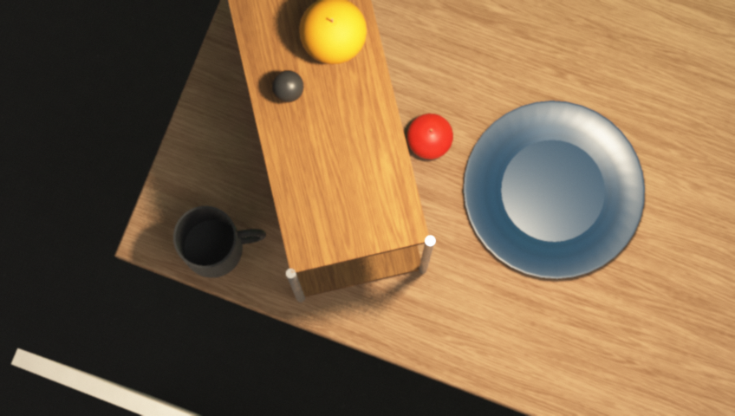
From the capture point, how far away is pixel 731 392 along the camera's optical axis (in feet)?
6.981

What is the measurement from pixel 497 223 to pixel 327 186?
346 mm

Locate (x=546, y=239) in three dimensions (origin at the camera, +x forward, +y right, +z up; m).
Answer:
(2.160, 0.248, -0.044)

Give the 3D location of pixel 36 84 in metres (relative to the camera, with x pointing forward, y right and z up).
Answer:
(3.070, -0.652, 0.243)

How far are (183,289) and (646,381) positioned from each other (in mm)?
1143

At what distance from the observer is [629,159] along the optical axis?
2.166 meters

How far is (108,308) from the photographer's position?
2995 mm

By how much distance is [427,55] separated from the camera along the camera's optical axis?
7.246 feet

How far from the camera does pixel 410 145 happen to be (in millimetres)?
2150

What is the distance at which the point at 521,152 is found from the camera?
218.1cm

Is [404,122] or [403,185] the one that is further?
[404,122]

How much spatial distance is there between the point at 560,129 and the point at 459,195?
16.9 cm

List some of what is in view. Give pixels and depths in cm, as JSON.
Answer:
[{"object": "plate", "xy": [554, 189], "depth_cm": 217.2}, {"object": "ball", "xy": [287, 86], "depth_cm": 188.3}]

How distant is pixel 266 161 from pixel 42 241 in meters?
1.225

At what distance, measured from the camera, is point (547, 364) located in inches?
84.04

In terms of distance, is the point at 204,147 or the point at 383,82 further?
the point at 204,147

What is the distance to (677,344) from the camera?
2.139 meters

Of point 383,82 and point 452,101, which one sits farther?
point 452,101
